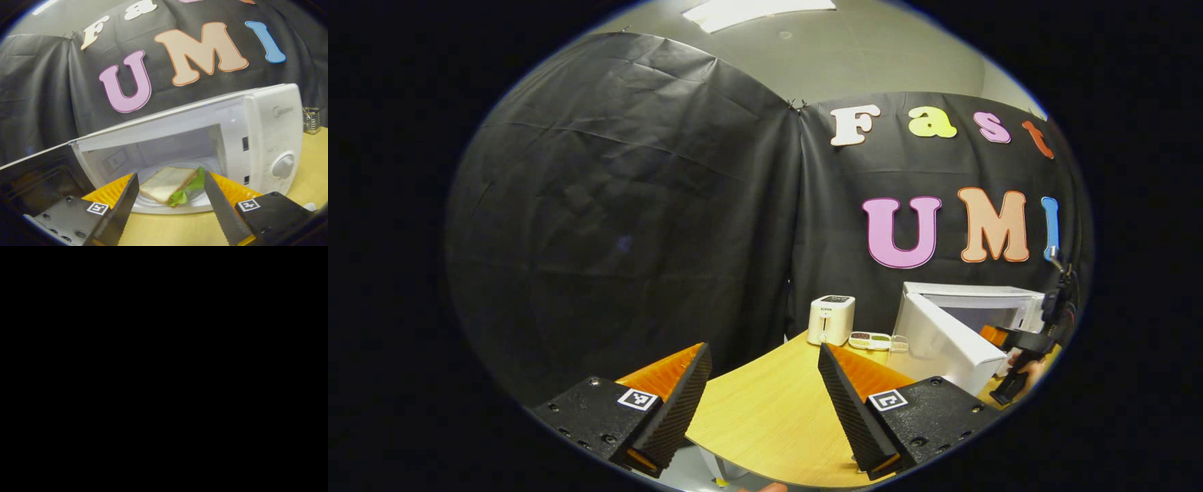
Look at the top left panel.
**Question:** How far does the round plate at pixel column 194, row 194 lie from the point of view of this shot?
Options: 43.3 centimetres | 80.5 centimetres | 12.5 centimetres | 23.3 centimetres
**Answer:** 23.3 centimetres

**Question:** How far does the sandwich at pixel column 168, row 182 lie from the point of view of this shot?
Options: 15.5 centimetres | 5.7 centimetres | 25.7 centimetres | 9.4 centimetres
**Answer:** 25.7 centimetres

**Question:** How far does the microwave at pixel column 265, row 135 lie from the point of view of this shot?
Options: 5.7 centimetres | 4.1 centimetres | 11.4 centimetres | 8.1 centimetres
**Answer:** 11.4 centimetres

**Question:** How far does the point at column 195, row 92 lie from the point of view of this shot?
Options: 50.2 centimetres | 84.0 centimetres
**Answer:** 50.2 centimetres

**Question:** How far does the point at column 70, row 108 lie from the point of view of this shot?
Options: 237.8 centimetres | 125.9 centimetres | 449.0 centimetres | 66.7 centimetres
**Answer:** 66.7 centimetres

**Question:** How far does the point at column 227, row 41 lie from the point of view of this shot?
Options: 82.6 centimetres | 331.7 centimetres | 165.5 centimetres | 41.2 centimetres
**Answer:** 41.2 centimetres

